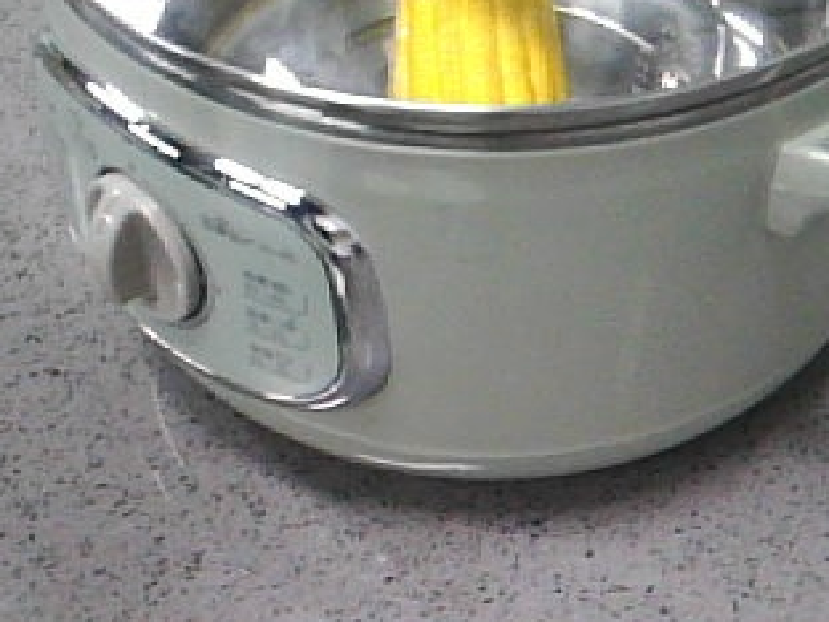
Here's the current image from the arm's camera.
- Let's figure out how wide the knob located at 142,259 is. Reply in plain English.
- Side to side, the width of the knob located at 142,259 is about 38 mm.
